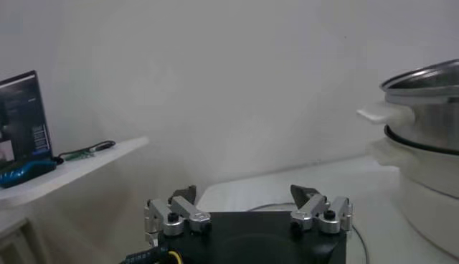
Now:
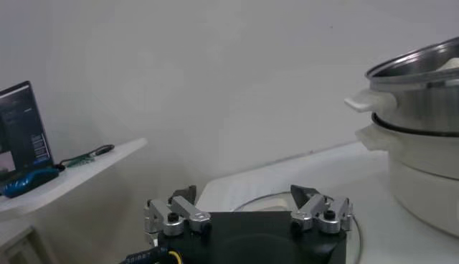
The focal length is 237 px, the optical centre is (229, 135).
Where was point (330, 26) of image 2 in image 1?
[344, 36]
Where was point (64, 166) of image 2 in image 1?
[63, 159]
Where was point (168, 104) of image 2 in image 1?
[173, 104]
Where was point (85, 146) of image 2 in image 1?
[86, 142]
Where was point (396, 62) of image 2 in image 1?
[415, 74]
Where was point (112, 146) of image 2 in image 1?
[113, 143]
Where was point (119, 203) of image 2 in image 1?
[116, 201]
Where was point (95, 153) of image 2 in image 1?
[95, 149]
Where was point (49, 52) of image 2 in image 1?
[58, 44]
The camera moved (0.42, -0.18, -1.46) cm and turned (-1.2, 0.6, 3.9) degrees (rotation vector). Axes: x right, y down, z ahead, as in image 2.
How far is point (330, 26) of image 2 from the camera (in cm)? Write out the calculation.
In image 1: (344, 36)
Lens distortion: small
Without the rotation = (344, 36) rotated by (1.2, -0.6, -3.9) degrees = (335, 23)
Shift in x = 335 − 330 = 5 px, too small to triangulate
Depth ≈ 61.8 cm
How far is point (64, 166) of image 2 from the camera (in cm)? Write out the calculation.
In image 1: (63, 159)
Lens distortion: small
Without the rotation = (63, 159) rotated by (1.2, -0.6, -3.9) degrees = (62, 166)
Shift in x = 62 − 64 = -2 px, too small to triangulate
Depth ≈ 58.7 cm
